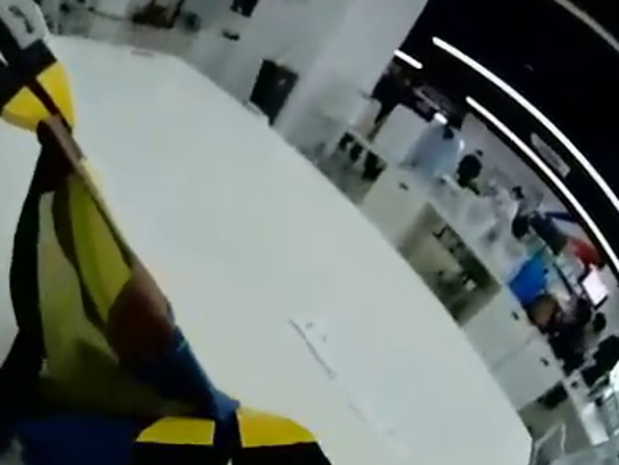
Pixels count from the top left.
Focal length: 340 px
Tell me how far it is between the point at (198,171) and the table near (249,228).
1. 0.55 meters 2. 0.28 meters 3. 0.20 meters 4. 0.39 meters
3. 0.20 meters
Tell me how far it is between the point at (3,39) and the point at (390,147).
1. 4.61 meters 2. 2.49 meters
2. 2.49 meters
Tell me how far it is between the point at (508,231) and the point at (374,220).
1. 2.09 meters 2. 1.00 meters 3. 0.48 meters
2. 1.00 meters
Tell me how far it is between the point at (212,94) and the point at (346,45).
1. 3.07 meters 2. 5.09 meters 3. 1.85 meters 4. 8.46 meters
3. 1.85 meters
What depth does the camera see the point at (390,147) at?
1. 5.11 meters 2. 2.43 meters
2. 2.43 meters
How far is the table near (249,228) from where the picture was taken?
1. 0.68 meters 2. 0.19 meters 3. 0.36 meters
1. 0.68 meters
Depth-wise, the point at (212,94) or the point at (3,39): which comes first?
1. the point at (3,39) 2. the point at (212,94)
1. the point at (3,39)
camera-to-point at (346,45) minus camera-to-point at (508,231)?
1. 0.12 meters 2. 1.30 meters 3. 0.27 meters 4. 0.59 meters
4. 0.59 meters
